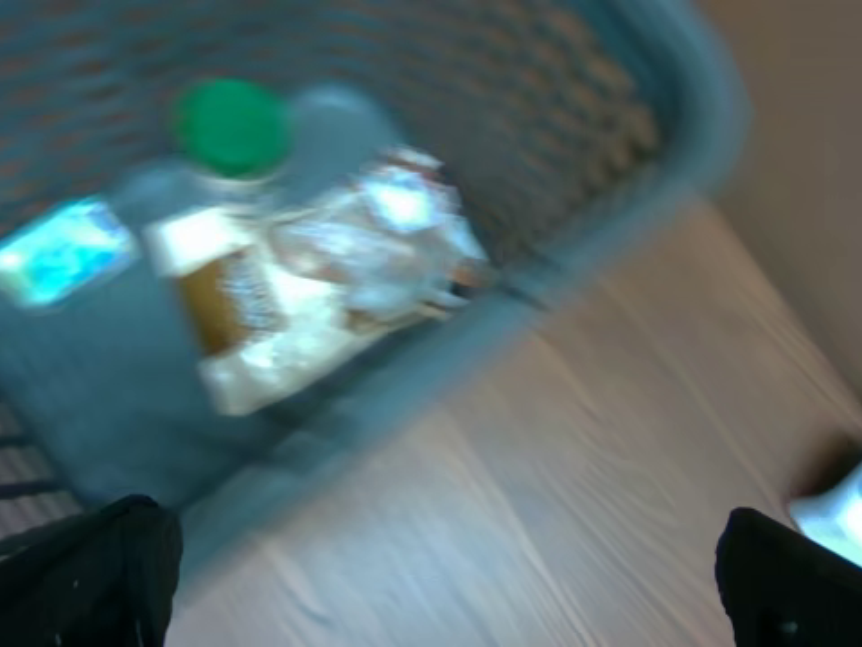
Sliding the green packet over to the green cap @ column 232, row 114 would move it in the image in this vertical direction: up.
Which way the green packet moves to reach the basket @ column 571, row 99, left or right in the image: right.
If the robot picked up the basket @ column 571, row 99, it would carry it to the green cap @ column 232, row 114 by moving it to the left in the frame.
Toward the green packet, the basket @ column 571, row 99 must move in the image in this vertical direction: down.
